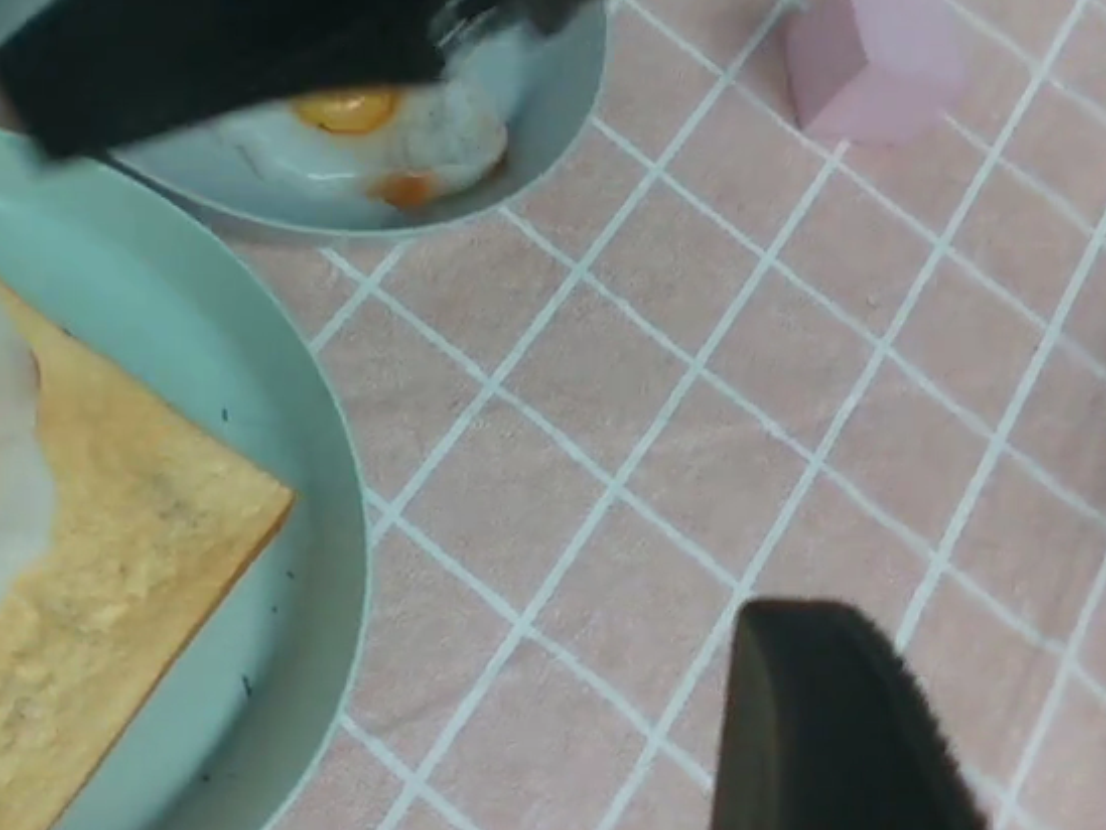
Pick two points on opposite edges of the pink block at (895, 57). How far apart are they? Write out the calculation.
Actual size ≈ 4.9 cm
Edges: (786, 57), (961, 57)
Size in the image = 961 − 786 = 175 px
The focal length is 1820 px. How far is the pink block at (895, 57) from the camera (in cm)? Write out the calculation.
Distance = focal length × actual size ÷ size in the image = 1820 × 4.9 ÷ 175 = 51.0 cm
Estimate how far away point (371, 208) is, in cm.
46.5
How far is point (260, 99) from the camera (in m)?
0.31
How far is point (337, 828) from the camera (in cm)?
38.2
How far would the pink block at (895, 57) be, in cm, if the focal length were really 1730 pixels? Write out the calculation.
Distance = focal length × actual size ÷ size in the image = 1730 × 4.9 ÷ 175 = 48.4 cm
